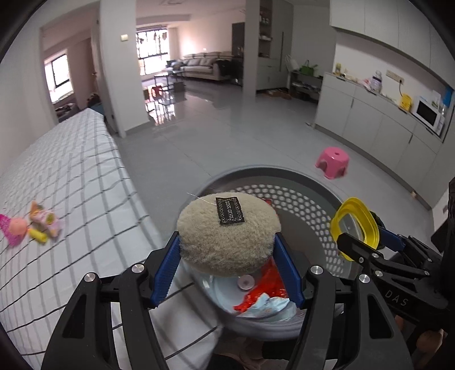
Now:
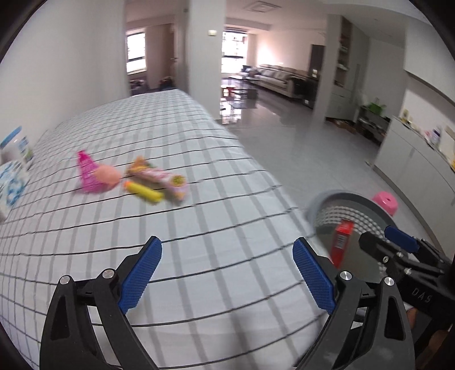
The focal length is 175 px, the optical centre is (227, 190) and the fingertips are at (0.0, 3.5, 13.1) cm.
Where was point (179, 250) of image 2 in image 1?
[57, 284]
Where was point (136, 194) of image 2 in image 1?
[35, 238]
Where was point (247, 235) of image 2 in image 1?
[98, 260]
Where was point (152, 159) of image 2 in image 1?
[46, 199]
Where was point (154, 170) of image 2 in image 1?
[40, 213]
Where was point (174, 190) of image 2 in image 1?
[49, 229]
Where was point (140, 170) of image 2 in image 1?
[35, 214]
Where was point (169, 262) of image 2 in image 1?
[53, 296]
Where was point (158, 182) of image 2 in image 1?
[41, 223]
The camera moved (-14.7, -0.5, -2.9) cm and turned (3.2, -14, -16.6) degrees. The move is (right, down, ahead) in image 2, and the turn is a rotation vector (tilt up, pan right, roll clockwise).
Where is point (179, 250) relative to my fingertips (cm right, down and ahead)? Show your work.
Same point in image 1: (57, 284)
Lens distortion: too large to triangulate
Estimated depth: about 18.2 cm
Right of the camera: about -5.4 cm
Down from the camera: about 6.6 cm
Offset = (right, down, depth) - fingertips = (-5.4, 6.6, 18.2) - (0.0, 3.5, 13.1) = (-5.4, 3.1, 5.1) cm
Would closing now pinch that exact spot? no
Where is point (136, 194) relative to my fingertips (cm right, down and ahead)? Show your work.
Same point in image 1: (35, 238)
Lens distortion: too large to triangulate
Estimated depth: about 24.2 cm
Right of the camera: about -14.0 cm
Down from the camera: about 0.6 cm
Offset = (right, down, depth) - fingertips = (-14.0, 0.6, 24.2) - (0.0, 3.5, 13.1) = (-14.0, -2.9, 11.1) cm
Would closing now pinch that exact spot? no
